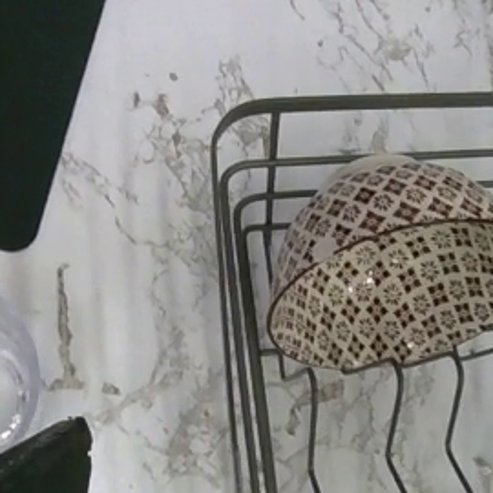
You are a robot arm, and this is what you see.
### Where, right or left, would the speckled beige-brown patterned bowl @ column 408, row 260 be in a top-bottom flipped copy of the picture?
right

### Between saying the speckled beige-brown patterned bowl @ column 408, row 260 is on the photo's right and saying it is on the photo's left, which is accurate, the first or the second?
the first

